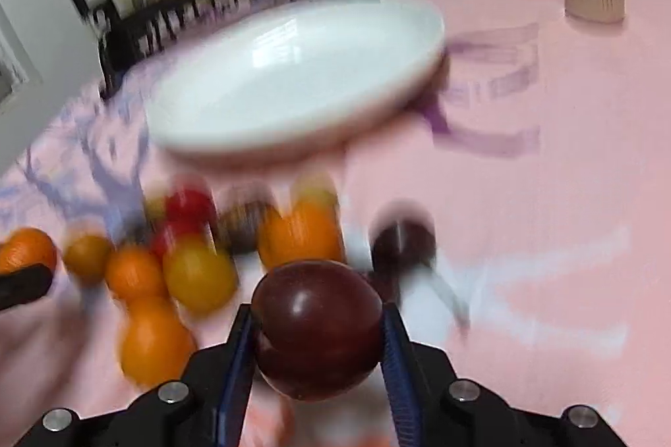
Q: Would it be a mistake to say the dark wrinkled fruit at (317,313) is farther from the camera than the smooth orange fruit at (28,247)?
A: yes
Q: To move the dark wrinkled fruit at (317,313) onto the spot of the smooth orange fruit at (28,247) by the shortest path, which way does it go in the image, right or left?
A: left
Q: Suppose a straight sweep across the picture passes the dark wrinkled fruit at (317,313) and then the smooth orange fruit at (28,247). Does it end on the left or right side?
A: left
